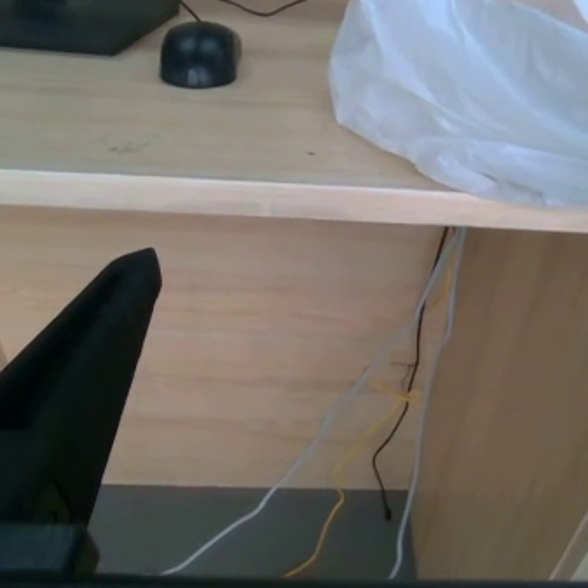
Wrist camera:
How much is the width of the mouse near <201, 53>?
about 5 cm

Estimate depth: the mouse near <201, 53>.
about 37 cm

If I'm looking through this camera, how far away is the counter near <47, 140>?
about 29 cm

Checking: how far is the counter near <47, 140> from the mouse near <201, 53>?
about 13 cm

